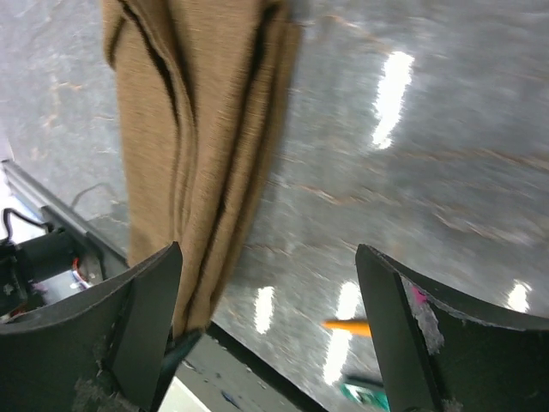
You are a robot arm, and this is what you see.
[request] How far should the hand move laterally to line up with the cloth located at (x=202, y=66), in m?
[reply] left: 0.040 m
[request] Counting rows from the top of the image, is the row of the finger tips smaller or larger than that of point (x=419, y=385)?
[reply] smaller
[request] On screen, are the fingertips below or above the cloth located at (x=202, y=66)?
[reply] below
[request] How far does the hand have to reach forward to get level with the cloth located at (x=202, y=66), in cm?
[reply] 11.8 cm
